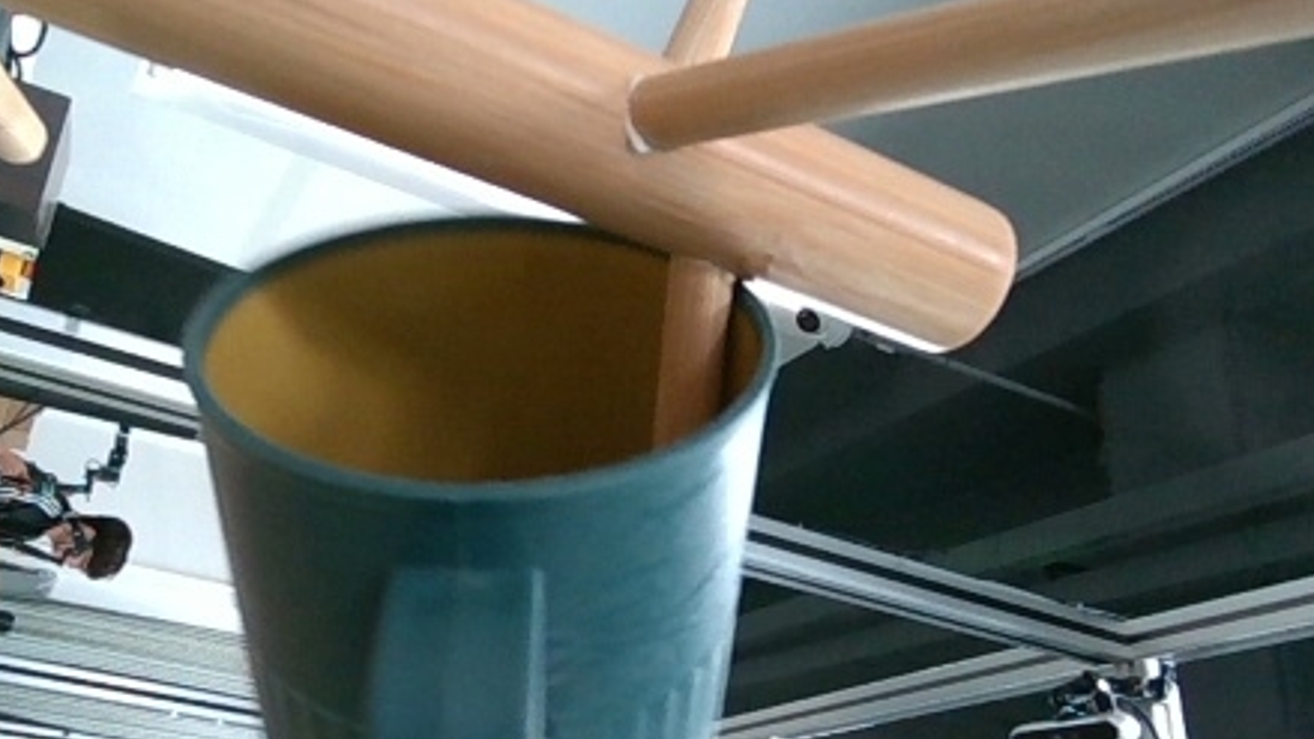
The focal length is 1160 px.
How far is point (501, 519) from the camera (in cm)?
12.8
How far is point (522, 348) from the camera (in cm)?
18.6
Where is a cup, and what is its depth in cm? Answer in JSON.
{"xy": [486, 581], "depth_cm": 12.5}
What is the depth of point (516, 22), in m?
0.15
